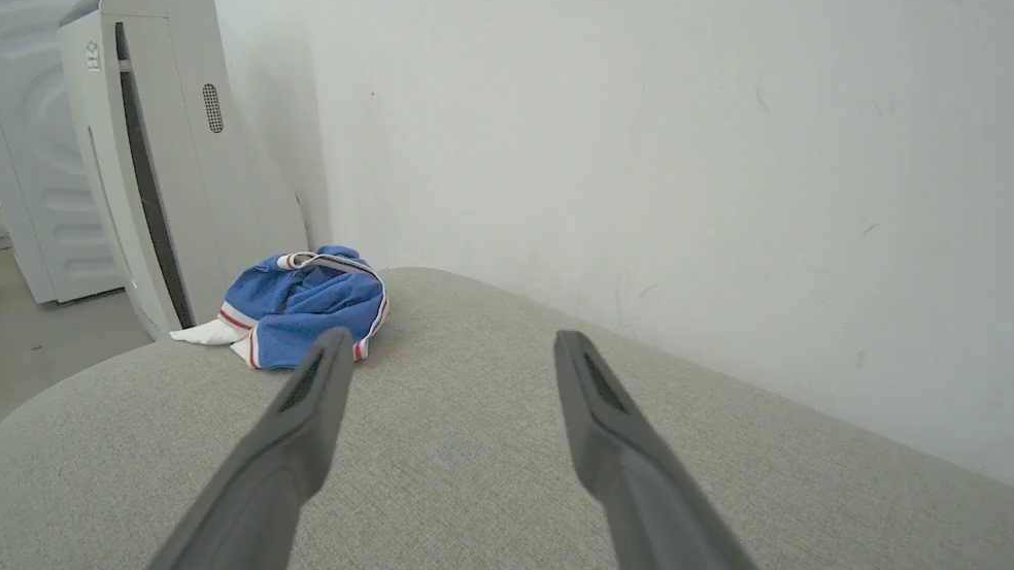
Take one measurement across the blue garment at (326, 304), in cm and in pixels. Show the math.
True span ≈ 15.6 cm
Opposite edges: (218, 316), (386, 298)
Span in pixels = √((386 - 218)² + (316 - 298)²) = 169 px
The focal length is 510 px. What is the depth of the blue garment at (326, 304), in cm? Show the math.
Depth = focal length × true span / span in pixels = 510 × 15.6 / 169 = 47.1 cm
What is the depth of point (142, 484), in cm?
32.4
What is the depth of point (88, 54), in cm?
85.1
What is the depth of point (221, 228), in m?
1.00
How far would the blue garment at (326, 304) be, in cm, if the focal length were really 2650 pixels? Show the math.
Depth = focal length × true span / span in pixels = 2650 × 15.6 / 169 = 244.6 cm
